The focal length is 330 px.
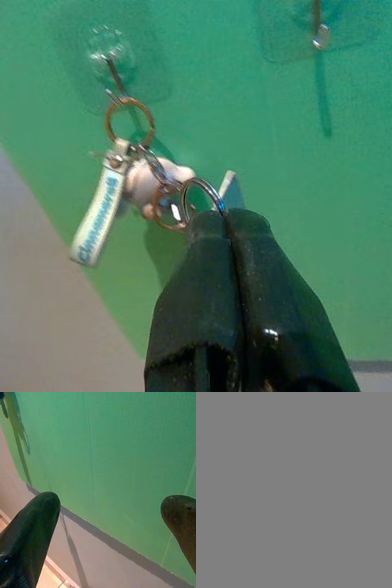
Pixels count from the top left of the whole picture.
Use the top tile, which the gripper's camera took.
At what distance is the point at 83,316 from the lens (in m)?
0.337

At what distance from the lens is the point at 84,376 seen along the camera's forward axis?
0.441 metres

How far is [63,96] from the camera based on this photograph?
0.173m

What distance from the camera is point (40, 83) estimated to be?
6.72 inches

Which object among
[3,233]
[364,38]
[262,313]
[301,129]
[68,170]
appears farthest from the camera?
[3,233]

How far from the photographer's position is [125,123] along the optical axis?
176 mm

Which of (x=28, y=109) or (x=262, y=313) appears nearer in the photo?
(x=262, y=313)

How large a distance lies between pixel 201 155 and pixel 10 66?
0.350 ft

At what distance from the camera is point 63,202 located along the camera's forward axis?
0.223 meters

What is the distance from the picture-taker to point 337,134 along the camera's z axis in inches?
6.59

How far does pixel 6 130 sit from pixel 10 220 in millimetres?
92

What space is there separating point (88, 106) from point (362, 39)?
13.3 cm

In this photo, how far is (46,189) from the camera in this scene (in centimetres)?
22.0

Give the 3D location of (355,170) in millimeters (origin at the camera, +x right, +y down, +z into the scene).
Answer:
(86, -14, 178)

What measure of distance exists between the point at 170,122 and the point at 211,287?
0.403 ft

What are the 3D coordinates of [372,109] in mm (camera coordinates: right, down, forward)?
(84, -41, 158)

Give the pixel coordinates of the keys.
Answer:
(147, 184)
